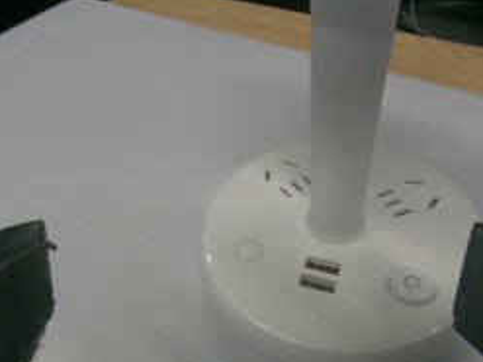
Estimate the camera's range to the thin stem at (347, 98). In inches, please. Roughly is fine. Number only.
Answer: 5
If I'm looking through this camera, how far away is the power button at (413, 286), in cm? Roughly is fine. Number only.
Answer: 15
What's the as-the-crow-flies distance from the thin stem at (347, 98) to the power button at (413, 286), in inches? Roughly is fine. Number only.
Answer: 3
